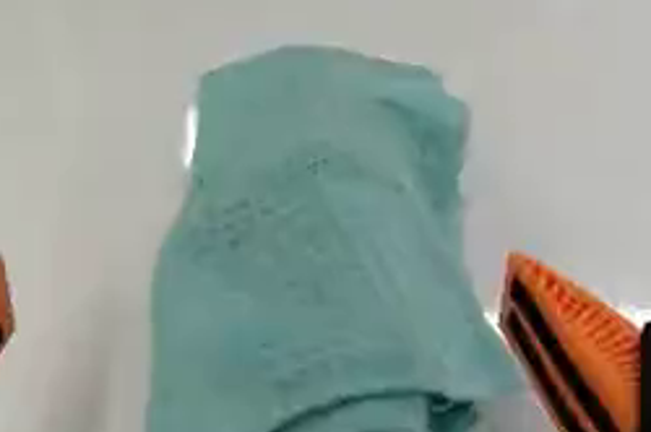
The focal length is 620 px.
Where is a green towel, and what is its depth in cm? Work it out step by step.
Position in the image: (316, 295)
Endpoints: (152, 308), (480, 308)
Apparent span = 480 − 152 = 328 px
True span ≈ 12.0 cm
Distance = focal length × true span ÷ apparent span = 620 × 12.0 ÷ 328 = 22.7 cm
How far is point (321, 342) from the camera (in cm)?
19.7
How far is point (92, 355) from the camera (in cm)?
25.1
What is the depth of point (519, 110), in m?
0.349
